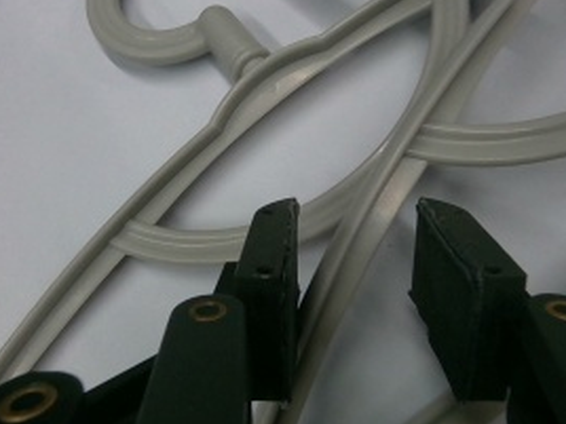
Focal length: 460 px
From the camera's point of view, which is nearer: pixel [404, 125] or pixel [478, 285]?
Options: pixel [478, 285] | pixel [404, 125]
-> pixel [478, 285]
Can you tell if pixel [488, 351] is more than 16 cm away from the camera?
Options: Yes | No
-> No
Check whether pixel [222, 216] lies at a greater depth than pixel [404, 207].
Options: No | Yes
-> Yes
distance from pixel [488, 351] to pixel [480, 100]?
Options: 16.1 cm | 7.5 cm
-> 7.5 cm
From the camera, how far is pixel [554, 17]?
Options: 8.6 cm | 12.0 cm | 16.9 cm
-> 12.0 cm
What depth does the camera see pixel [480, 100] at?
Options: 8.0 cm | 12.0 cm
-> 12.0 cm
